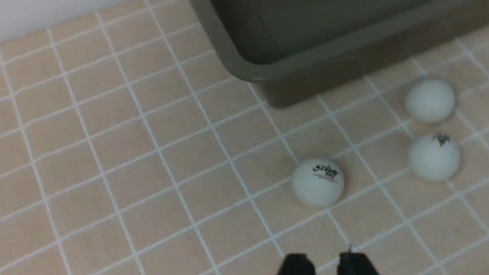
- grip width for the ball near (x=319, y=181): 4 cm
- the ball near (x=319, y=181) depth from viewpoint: 39 cm
